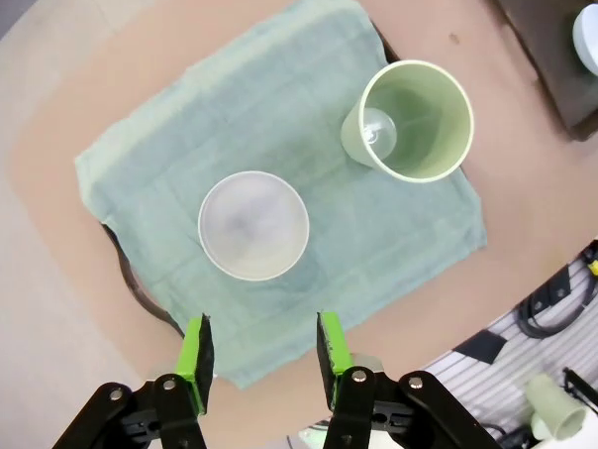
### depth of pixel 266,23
The camera is 36.9 centimeters from pixel 266,23.

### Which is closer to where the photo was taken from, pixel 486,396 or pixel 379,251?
Pixel 379,251 is nearer the lens.

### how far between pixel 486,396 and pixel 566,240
Close to 40.2 centimeters.

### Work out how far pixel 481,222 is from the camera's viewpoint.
The depth is 41.4 centimeters.

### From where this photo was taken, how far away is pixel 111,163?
Looks like 38.5 centimeters.

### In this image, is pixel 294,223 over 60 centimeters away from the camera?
nope

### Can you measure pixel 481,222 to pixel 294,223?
That's roughly 23.5 centimeters.

